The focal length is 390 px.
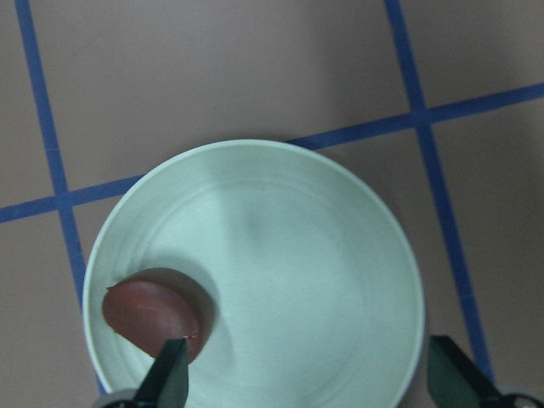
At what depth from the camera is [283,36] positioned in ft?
0.835

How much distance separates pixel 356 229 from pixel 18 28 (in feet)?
0.857

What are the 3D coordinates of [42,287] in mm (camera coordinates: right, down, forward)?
(-156, 56, 262)

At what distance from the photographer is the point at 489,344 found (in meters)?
0.248

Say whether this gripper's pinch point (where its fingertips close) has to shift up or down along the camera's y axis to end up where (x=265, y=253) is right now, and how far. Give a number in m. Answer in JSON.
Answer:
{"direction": "up", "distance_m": 0.026}

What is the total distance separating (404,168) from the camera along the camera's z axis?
251mm

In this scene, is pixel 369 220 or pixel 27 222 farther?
pixel 27 222

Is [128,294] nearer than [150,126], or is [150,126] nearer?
[128,294]

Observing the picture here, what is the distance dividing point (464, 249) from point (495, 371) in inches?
3.12

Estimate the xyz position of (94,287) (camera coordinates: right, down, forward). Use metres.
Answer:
(-0.109, 0.051, 0.237)

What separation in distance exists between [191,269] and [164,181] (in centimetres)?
6.0

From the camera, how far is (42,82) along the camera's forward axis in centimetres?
26.2

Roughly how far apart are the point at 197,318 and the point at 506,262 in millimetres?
193

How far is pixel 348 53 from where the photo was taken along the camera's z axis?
0.829 ft

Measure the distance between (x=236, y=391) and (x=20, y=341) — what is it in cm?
14.9

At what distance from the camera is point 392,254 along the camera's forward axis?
0.235m

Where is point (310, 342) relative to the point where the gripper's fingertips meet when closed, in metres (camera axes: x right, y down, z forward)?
(0.010, 0.030, 0.090)

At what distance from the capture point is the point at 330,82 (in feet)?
0.830

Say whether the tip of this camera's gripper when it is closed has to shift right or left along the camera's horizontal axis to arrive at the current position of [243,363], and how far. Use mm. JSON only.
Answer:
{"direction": "left", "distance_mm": 33}

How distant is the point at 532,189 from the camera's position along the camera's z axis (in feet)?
0.810

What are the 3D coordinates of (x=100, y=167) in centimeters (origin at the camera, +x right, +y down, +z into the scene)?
(-11.6, -2.3, 26.0)

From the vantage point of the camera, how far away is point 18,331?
263 millimetres

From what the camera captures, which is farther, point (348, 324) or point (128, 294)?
point (348, 324)

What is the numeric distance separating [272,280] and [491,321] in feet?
0.462

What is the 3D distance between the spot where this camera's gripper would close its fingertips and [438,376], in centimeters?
5.1
